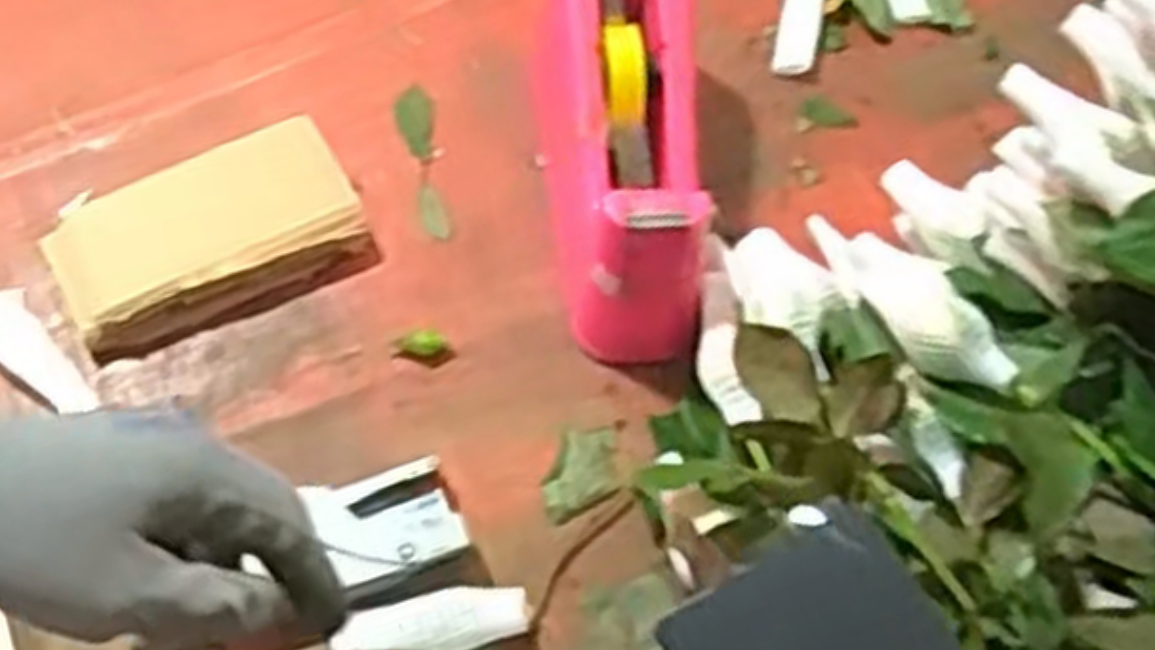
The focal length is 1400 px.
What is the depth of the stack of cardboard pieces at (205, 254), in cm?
72.6
